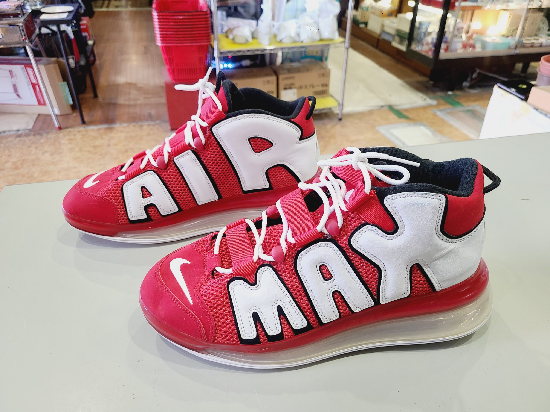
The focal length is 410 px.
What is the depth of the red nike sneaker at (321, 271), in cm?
33.5
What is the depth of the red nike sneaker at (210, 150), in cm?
47.4
